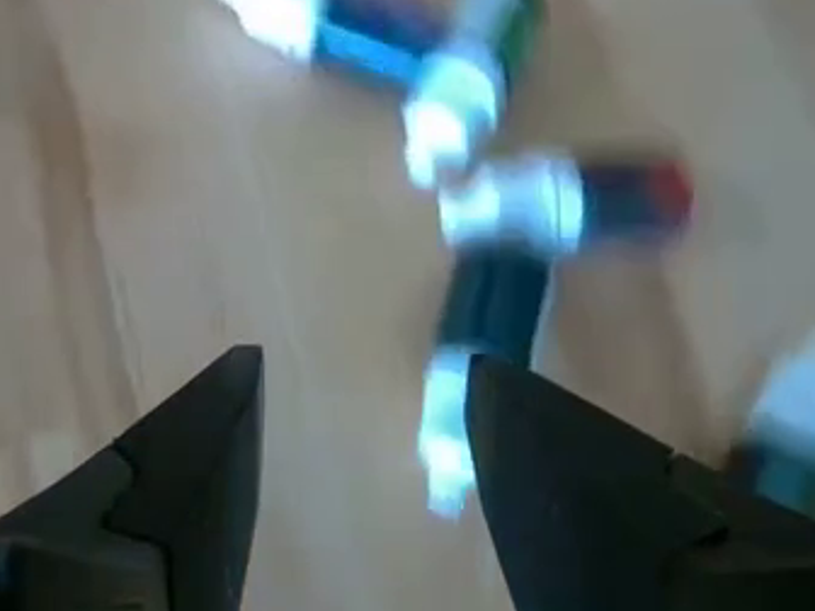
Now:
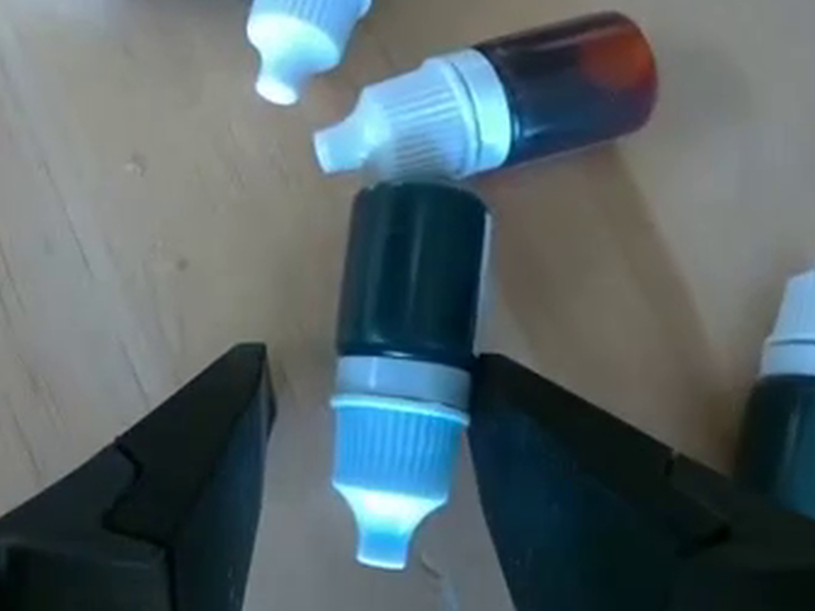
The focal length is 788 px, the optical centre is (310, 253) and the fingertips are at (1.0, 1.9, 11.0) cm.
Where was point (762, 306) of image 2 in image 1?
[752, 373]
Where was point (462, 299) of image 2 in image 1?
[527, 333]
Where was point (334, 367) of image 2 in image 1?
[428, 368]
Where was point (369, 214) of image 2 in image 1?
[470, 265]
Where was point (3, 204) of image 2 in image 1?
[214, 212]
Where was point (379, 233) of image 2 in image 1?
[478, 279]
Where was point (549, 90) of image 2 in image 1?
[615, 201]
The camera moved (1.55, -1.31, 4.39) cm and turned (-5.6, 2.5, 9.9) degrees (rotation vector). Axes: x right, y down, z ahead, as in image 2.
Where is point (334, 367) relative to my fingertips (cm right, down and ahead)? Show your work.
Match in image 1: (428, 368)
Lens distortion: small
Without the rotation = (428, 368) rotated by (5.6, -2.5, -9.9) degrees = (404, 271)
Parallax in y = 271 - 367 = -96 px
Pixels from centre = 271 - 253 = 18 px
Depth = (focal length × move down - pixels from centre × move ahead) / parallax = (788 × (-1.31) - 18 × 4.39) / (-96) = (-1032.28 - 79.02) / (-96) = -1111.3 / (-96) = 11.6 cm
Right of the camera = (x - centre x) × depth / focal length = (334 - 310) × 11.6 / 788 = 0.4 cm
Down from the camera = (y - centre y) × depth / focal length = (367 - 253) × 11.6 / 788 = 1.7 cm
From the fingertips = (right, down, depth) - fingertips = (0.4, 1.7, 11.6) - (1.0, 1.9, 11.0) = (-0.6, -0.2, 0.6) cm
Between the fingers? maybe
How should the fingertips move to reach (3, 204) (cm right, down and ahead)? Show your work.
Match in image 1: (214, 212)
Lens distortion: small
Without the rotation = (214, 212) rotated by (5.6, -2.5, -9.9) degrees = (166, 154)
Parallax in x = 166 - 3 = 163 px
Pixels from centre = 166 - 310 = -144 px
Depth = (focal length × move right - pixels from centre × move ahead) / parallax = (788 × 1.55 - (-144) × 4.39) / 163 = (1221.4 - (-632.16)) / 163 = 1853.56 / 163 = 11.4 cm
Right of the camera = (x - centre x) × depth / focal length = (3 - 310) × 11.4 / 788 = -4.4 cm
Down from the camera = (y - centre y) × depth / focal length = (204 - 253) × 11.4 / 788 = -0.7 cm
From the fingertips = (right, down, depth) - fingertips = (-4.4, -0.7, 11.4) - (1.0, 1.9, 11.0) = (-5.4, -2.6, 0.4) cm
Between the fingers? no
